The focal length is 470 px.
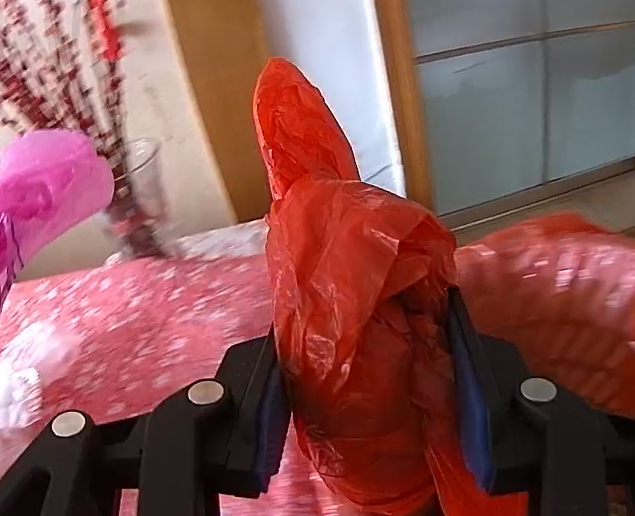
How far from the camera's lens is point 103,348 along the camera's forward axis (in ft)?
1.162

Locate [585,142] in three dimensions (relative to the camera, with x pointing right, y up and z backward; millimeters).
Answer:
(892, 364, -1351)

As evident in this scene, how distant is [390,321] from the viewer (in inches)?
3.72

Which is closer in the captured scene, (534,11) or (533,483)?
(533,483)

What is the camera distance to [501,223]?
4.638 ft

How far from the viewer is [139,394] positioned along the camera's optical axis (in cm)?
31.0

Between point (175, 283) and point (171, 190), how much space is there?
1.989 feet

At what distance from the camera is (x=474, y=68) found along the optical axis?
3.832 ft

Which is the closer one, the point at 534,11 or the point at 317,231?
the point at 317,231

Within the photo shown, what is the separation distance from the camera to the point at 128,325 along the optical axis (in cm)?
36.8

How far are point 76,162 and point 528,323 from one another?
0.340 meters

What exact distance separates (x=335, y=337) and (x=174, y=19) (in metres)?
0.807

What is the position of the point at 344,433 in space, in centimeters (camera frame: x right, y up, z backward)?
(0.5, -3.7, -9.4)

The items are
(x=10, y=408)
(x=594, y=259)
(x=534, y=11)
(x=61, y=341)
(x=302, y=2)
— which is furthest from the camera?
(x=534, y=11)

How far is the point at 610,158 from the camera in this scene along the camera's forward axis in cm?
140.0

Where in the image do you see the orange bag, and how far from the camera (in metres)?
(367,337), 0.092 metres

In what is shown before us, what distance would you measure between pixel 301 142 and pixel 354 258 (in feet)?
0.145

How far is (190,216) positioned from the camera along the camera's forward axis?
38.89 inches
